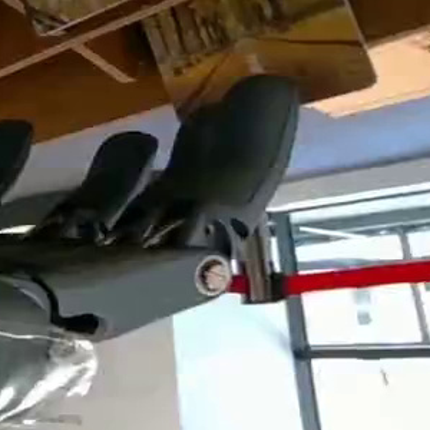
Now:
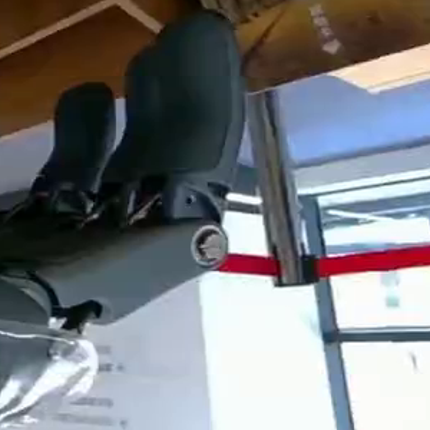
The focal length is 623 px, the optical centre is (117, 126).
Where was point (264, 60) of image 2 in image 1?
[205, 101]
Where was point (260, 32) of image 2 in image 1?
[203, 76]
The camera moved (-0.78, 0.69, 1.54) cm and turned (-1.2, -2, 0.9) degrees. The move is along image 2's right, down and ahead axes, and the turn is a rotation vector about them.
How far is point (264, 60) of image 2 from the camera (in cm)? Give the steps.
Match in image 1: (205, 101)
Lens distortion: small
Corrected for the turn = (205, 101) rotated by (1.2, 2, -0.9) degrees = (227, 86)
Shift in x = 227 − 264 = -37 px
Pixels from centre = 227 − 117 = 110 px
Depth = (focal length × move right − pixels from centre × move ahead) ÷ shift = (623 × (-0.78) − 110 × 1.54) ÷ (-37) = (-485.94 − 169.4) ÷ (-37) = -655.34 ÷ (-37) = 17.7 cm
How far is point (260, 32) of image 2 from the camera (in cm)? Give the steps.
Match in image 1: (203, 76)
Lens distortion: small
Corrected for the turn = (203, 76) rotated by (1.2, 2, -0.9) degrees = (225, 61)
Shift in x = 225 − 260 = -35 px
Pixels from centre = 225 − 117 = 108 px
Depth = (focal length × move right − pixels from centre × move ahead) ÷ shift = (623 × (-0.78) − 108 × 1.54) ÷ (-35) = (-485.94 − 166.32) ÷ (-35) = -652.26 ÷ (-35) = 18.6 cm
